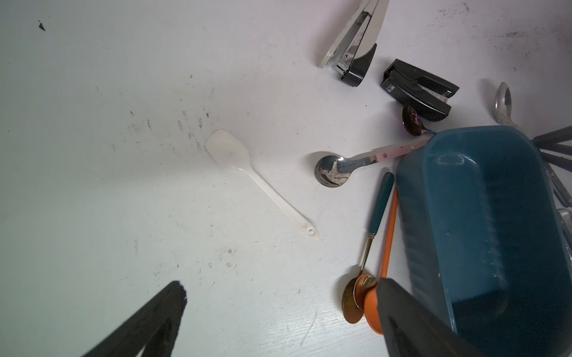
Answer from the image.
Right now, the white plastic spoon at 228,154 is 19.6 centimetres from the gripper tips.
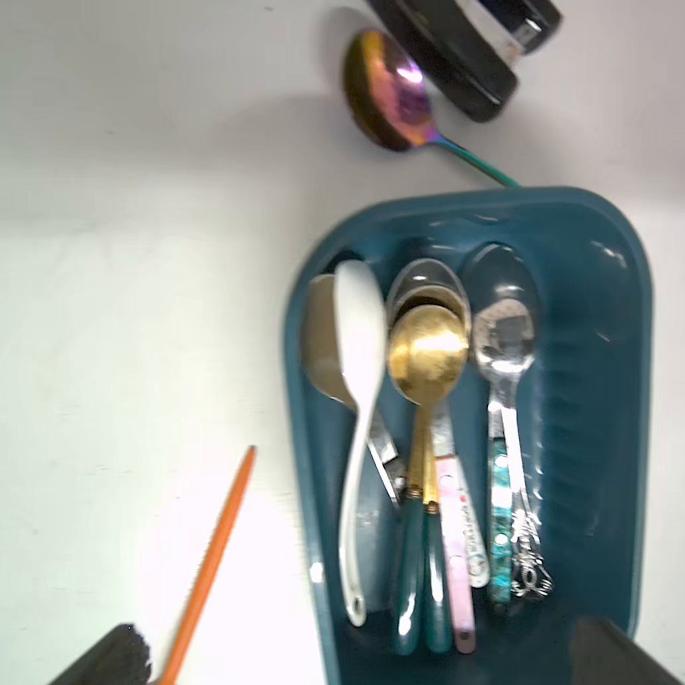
Right now, the rainbow-coloured spoon at 385,89 is 20.6 centimetres from the gripper tips.
